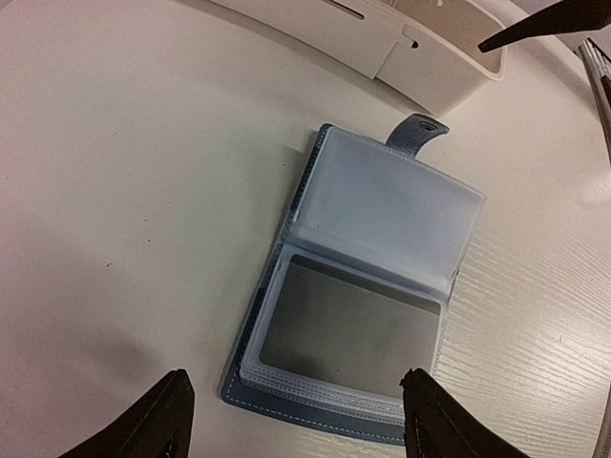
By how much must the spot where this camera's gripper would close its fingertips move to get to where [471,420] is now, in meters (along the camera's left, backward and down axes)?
(-0.042, 0.032, -0.005)

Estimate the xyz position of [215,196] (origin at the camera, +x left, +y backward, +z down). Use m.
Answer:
(0.043, -0.168, -0.014)

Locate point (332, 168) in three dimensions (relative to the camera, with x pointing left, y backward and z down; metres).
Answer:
(-0.019, -0.172, -0.029)

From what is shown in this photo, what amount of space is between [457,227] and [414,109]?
95 millimetres

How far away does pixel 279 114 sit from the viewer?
0.193m

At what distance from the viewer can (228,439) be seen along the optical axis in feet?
0.427

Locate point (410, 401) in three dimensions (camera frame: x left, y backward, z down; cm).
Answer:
(-3.5, -8.6, 5.5)

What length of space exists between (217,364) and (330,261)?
0.074 meters

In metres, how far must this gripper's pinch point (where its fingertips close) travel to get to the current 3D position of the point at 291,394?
0.049

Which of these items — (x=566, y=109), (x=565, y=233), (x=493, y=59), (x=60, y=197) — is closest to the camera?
(x=60, y=197)

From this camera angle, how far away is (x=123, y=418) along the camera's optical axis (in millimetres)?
62

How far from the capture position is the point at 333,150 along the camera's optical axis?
175 mm

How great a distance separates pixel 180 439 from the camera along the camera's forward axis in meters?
0.080

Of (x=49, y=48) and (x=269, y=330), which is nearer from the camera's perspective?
(x=269, y=330)

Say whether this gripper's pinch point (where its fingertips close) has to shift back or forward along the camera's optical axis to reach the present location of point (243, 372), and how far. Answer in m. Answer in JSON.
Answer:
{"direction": "forward", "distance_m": 0.042}

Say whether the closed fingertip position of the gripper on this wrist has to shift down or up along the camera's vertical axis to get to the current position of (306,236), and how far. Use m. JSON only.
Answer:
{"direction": "up", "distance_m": 0.047}

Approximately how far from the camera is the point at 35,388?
11.6 centimetres

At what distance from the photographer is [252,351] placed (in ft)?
0.447

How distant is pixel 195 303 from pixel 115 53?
18.5 cm

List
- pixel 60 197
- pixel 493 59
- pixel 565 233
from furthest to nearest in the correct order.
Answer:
pixel 565 233 → pixel 493 59 → pixel 60 197

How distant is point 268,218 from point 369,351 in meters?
0.084

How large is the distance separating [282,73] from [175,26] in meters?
0.096

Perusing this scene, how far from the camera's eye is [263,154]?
0.181 metres

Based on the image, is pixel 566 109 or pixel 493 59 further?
pixel 566 109

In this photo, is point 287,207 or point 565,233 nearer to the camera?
point 287,207

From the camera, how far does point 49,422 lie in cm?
11.2

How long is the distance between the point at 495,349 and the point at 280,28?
268 mm
